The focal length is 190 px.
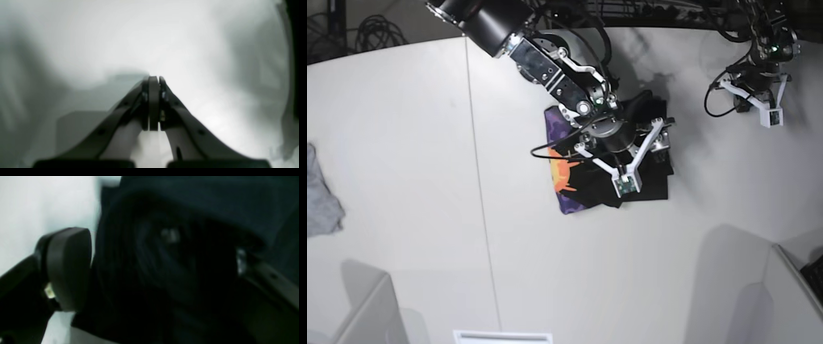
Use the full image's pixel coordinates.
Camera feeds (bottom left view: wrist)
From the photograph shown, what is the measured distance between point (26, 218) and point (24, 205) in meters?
0.016

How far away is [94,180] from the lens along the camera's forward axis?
0.193 metres

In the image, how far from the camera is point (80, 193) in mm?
196

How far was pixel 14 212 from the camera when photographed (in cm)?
21.5

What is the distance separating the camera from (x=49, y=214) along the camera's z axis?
0.670ft

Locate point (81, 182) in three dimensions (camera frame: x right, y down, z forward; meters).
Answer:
(-0.071, -0.080, 0.197)

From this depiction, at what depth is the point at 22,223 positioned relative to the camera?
0.212 m

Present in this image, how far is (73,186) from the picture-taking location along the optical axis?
19.9 centimetres

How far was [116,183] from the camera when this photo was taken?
7.32 inches

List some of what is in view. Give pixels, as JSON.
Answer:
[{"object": "black T-shirt", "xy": [207, 204]}]

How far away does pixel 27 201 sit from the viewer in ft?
0.695

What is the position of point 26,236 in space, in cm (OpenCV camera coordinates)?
(-13.7, -2.7, 21.0)
